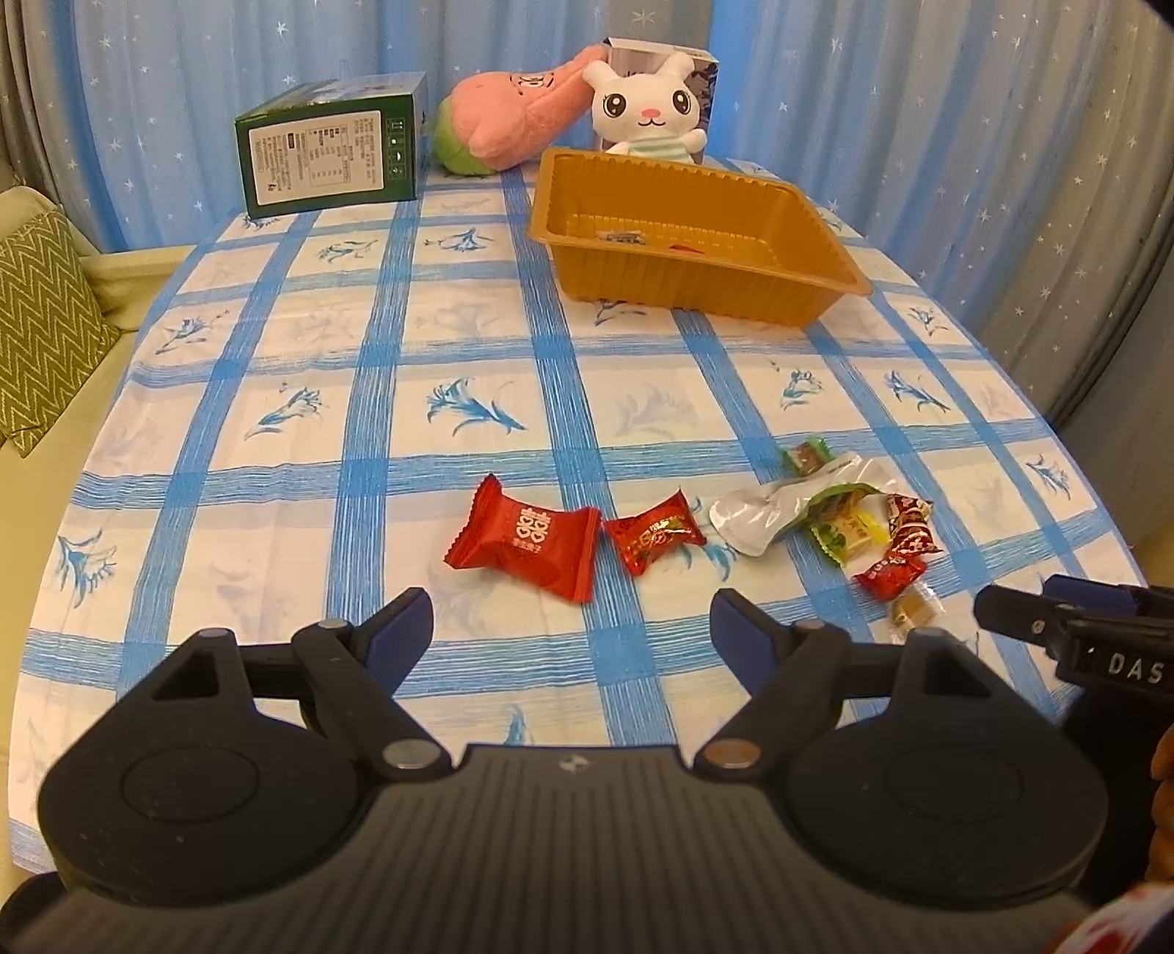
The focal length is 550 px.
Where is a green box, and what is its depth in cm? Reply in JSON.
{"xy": [328, 144], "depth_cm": 46.8}
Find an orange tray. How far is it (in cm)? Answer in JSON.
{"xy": [756, 249], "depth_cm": 51.4}
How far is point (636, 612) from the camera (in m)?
0.247
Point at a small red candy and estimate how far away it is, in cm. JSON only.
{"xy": [548, 548], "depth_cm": 24.2}
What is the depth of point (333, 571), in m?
0.245
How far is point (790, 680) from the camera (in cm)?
7.6
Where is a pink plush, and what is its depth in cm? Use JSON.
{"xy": [503, 117], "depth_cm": 53.0}
